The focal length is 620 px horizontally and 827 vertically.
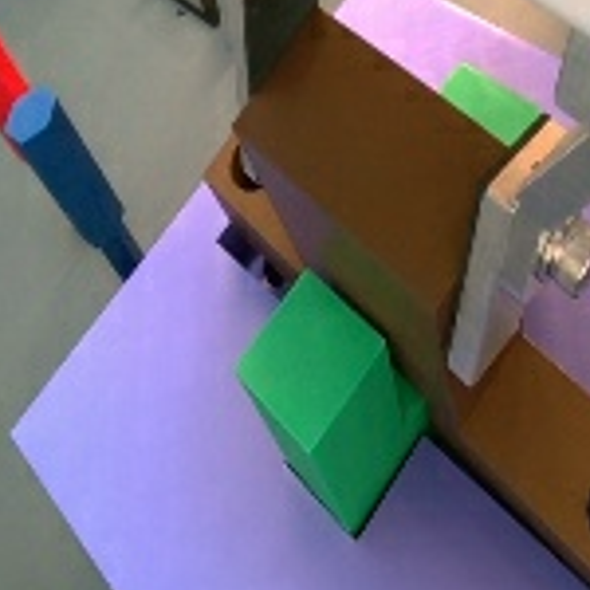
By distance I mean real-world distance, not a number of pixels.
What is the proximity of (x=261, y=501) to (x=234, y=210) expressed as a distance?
0.09 meters

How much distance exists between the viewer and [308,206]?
0.479 ft

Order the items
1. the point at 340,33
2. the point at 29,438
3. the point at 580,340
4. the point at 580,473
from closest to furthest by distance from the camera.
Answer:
the point at 340,33, the point at 580,473, the point at 580,340, the point at 29,438

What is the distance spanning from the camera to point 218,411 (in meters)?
0.23

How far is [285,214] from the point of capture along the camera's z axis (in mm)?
170

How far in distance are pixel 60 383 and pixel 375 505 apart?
5.29 inches

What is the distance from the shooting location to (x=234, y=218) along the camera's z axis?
0.840 ft

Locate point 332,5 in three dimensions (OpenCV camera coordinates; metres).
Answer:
(0.023, -0.131, 0.382)

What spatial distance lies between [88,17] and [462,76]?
0.34 metres

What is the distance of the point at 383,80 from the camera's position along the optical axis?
0.487 feet

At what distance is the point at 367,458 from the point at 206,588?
0.221 feet

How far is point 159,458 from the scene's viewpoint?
22.6 centimetres

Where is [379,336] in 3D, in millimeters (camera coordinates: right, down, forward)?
(22, 8, 158)

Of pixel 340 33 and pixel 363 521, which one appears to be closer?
pixel 340 33

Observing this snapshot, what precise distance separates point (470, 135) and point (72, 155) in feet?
0.58

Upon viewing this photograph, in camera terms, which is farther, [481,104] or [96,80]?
[96,80]

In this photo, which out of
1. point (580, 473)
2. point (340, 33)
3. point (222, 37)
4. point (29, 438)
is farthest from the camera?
point (222, 37)

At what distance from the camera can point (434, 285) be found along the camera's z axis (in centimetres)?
12.5

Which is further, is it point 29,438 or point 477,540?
point 29,438

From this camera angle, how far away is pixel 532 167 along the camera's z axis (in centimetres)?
11.3

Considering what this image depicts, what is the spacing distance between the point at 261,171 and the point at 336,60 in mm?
28

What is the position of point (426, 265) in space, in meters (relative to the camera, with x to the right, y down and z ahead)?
(0.028, -0.005, 0.128)

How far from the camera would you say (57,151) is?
252 mm
